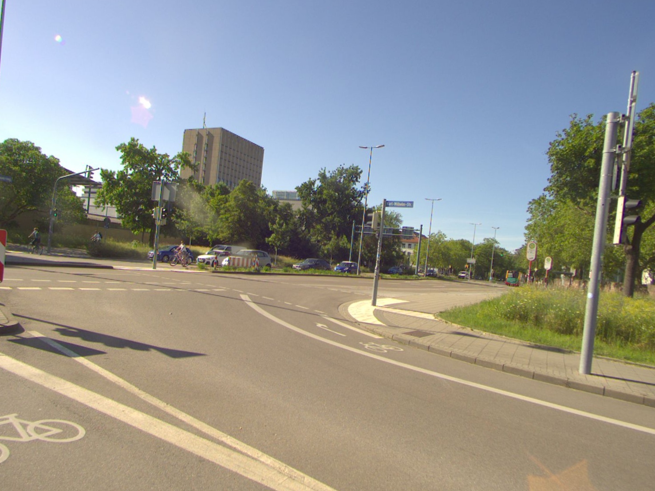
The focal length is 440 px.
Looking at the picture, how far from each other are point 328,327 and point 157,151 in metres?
41.8

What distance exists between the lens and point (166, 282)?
1526 centimetres

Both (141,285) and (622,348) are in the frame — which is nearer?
(622,348)

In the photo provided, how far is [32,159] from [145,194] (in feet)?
40.1

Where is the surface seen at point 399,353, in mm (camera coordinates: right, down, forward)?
(1367, 2018, 8534)

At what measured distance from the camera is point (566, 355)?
9.99 meters

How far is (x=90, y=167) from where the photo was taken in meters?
28.1

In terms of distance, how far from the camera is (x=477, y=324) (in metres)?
12.4

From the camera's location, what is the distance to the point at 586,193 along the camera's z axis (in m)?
23.3

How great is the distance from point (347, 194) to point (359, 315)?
6664 cm

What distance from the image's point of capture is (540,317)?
1271 cm

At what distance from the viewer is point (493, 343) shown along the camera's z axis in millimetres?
10377

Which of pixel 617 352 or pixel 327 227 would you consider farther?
pixel 327 227

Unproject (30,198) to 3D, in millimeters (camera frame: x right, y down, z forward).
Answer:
(-22409, -3393, 31541)

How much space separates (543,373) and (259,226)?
5897 cm

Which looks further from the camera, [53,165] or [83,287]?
[53,165]

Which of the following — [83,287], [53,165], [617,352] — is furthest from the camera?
[53,165]

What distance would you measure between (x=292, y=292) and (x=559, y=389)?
33.7 ft

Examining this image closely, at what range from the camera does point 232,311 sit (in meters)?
10.7

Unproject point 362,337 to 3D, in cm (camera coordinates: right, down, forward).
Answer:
(77, 200, 988)

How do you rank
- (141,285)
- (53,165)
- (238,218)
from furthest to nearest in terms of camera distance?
1. (238,218)
2. (53,165)
3. (141,285)

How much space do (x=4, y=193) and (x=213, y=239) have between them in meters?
28.1

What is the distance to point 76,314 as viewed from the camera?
7743mm
